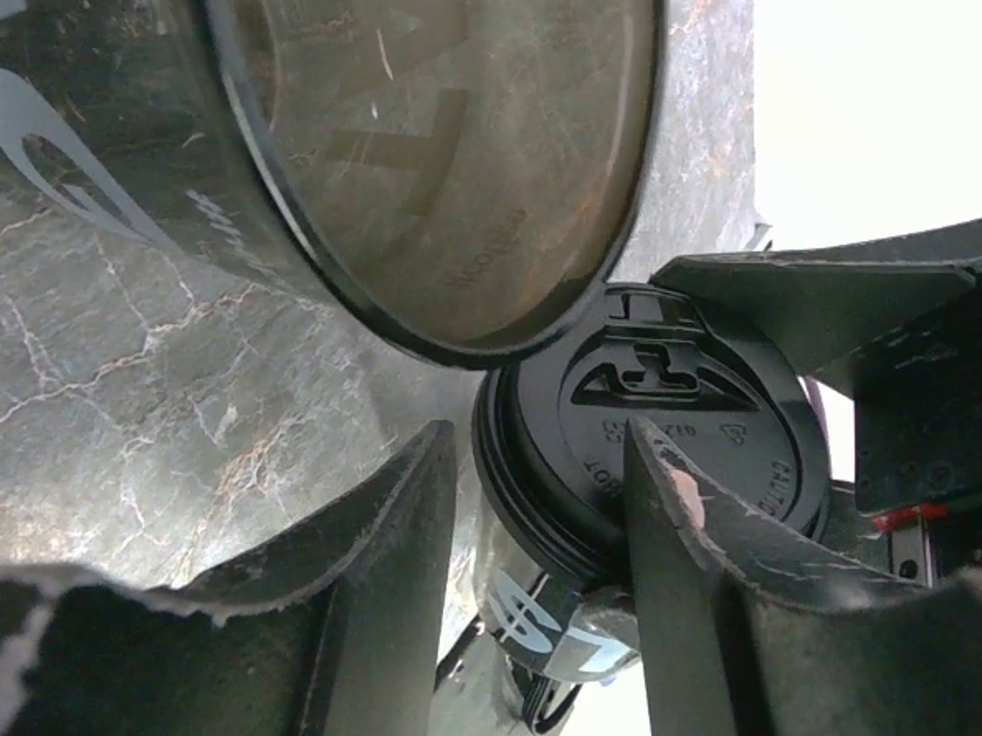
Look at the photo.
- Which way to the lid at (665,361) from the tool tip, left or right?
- Right for the lid at (665,361).
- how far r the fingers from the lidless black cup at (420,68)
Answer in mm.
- The gap is 77 mm.
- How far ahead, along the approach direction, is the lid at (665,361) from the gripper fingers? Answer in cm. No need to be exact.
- About 3 cm, forward only.
